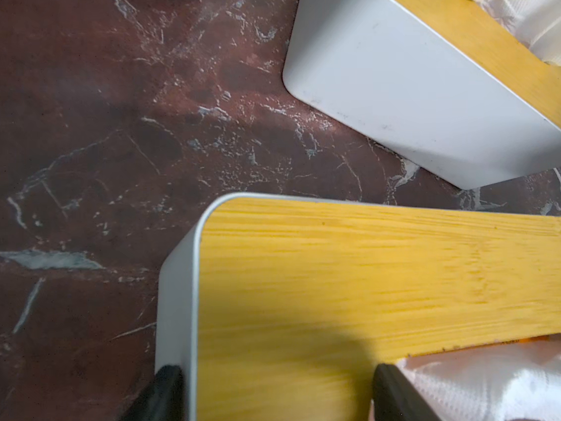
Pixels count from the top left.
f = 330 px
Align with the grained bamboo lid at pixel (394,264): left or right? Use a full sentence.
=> To reach the grained bamboo lid at pixel (394,264), the hand has to go right.
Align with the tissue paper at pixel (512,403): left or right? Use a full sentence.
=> To reach the tissue paper at pixel (512,403), the hand has to go right.
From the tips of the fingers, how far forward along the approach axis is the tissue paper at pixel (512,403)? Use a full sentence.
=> The forward offset of the tissue paper at pixel (512,403) from the gripper's fingertips along the approach axis is 0.3 in.
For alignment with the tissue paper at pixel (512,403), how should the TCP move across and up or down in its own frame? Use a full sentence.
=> To center the tissue paper at pixel (512,403) on the tool axis, the gripper moves 3.1 in to the right and 0.9 in down.
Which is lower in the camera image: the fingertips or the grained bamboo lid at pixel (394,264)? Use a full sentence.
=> In the camera image, the fingertips appear lower than the grained bamboo lid at pixel (394,264).
